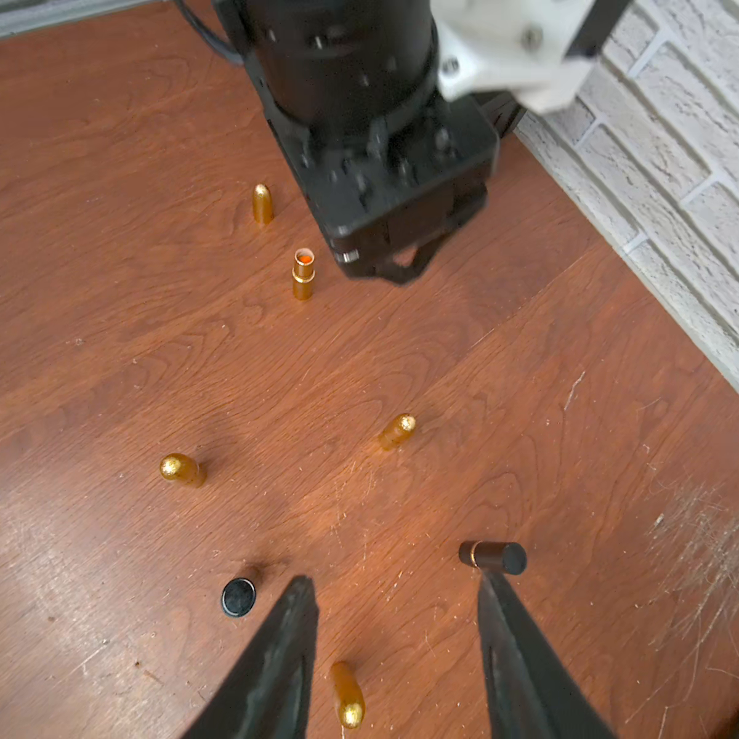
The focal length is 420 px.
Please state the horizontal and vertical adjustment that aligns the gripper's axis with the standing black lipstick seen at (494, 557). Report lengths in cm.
Right: 6.4 centimeters, then down: 16.3 centimeters.
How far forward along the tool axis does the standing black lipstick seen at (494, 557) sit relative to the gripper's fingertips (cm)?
14.8 centimeters.
